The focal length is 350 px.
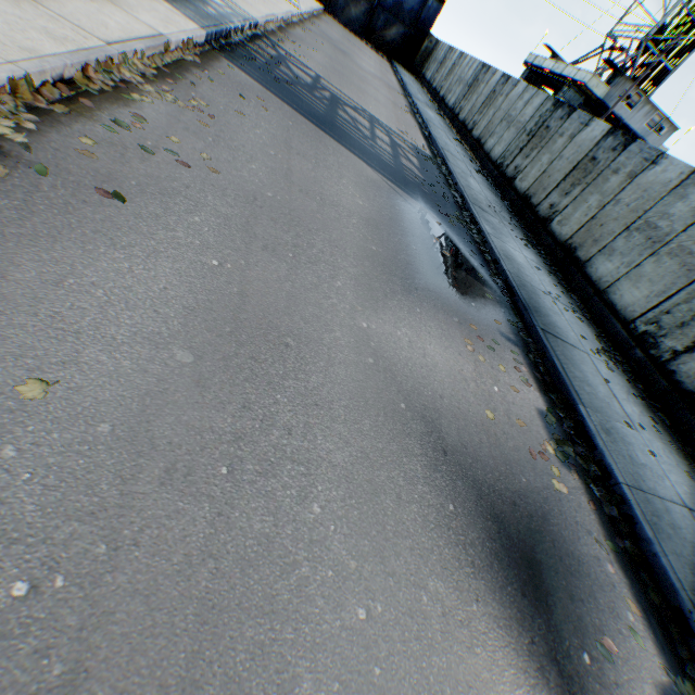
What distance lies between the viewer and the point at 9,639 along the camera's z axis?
1.39 meters

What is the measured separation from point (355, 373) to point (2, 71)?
14.4 ft

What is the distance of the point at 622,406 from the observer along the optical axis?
5992mm

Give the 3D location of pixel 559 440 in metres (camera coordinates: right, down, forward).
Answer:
(2.81, 1.23, 4.59)

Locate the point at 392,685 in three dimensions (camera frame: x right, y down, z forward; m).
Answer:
(0.25, 1.90, 1.95)

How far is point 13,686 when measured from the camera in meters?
1.33

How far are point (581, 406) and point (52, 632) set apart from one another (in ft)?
19.5

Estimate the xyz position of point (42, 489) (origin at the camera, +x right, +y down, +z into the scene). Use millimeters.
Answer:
(-1513, 704, 1727)

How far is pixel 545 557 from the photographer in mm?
3146

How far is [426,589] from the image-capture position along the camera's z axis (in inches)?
94.4

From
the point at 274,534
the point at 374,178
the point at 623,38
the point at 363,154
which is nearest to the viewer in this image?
the point at 274,534

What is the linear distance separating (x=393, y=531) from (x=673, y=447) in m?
6.31

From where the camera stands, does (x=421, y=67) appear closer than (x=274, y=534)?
No

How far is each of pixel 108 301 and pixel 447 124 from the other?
25.0 metres

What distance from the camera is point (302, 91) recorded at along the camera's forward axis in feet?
30.6

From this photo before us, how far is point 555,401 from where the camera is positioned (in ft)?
17.3

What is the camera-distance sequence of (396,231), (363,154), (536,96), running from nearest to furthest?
(396,231) → (363,154) → (536,96)

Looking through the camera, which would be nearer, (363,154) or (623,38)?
(363,154)

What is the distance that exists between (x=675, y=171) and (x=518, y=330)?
248 inches

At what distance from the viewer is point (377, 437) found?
9.96 feet

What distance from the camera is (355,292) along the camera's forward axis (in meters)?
4.34

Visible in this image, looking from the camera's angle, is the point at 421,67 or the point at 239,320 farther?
the point at 421,67

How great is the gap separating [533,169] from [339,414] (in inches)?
558
